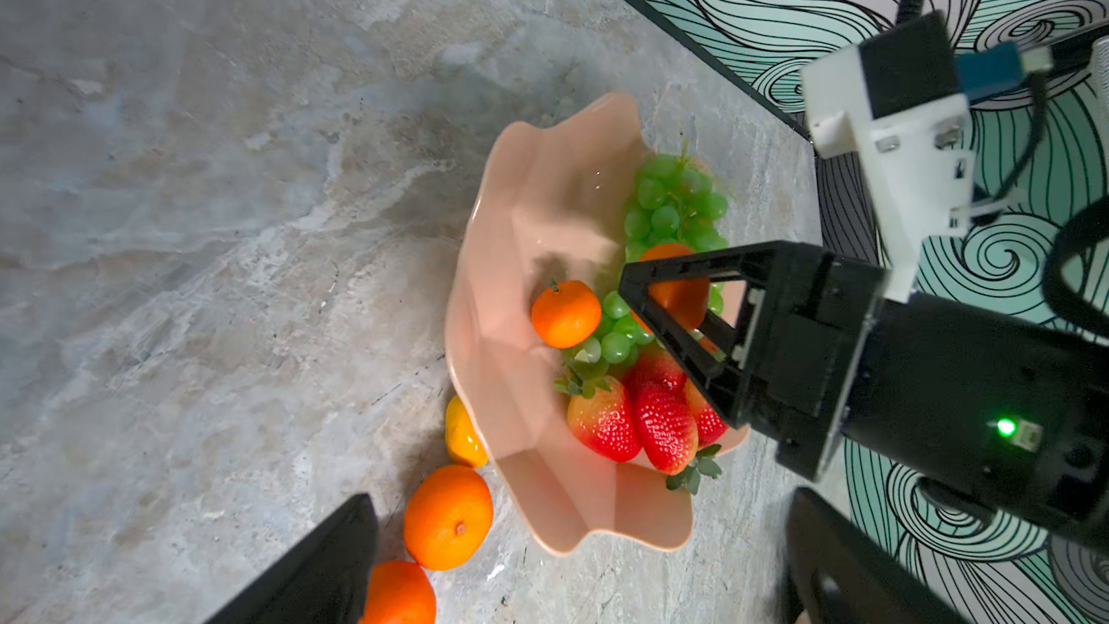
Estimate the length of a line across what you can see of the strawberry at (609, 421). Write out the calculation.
Physical span ≈ 3.6 cm
Edge pixels: (572, 432), (630, 415)
Span in pixels = sqrt((630 - 572)^2 + (432 - 415)^2) = 60 px
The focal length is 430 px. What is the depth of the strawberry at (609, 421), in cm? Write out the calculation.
Depth = focal length * physical span / span in pixels = 430 * 3.6 / 60 = 25.8 cm
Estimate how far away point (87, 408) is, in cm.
15.5
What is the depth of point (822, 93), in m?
0.163
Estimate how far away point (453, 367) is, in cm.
17.4
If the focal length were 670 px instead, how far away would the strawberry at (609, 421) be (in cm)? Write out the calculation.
Depth = focal length * physical span / span in pixels = 670 * 3.6 / 60 = 40.2 cm
